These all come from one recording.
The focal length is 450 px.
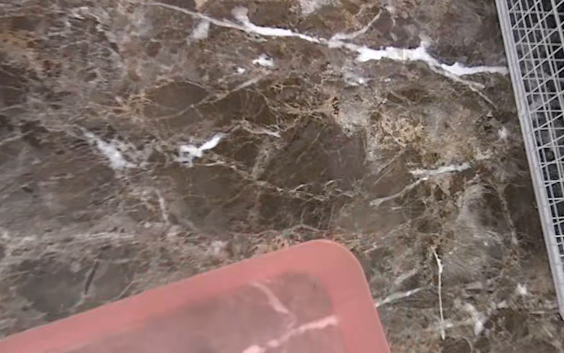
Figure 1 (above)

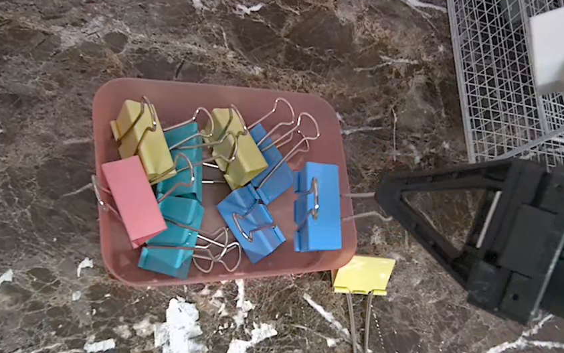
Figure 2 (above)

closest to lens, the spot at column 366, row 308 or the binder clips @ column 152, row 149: binder clips @ column 152, row 149
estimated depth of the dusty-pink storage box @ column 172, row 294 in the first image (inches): 9.3
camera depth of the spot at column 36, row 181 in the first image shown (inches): 9.6
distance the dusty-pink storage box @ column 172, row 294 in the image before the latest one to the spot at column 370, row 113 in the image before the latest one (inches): 6.6
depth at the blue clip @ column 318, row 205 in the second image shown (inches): 12.9
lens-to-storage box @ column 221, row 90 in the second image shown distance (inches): 13.3
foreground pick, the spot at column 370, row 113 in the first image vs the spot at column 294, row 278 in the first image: spot at column 294, row 278 in the first image
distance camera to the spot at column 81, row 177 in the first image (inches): 9.9
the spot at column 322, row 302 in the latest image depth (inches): 14.1
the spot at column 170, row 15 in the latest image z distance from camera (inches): 15.4
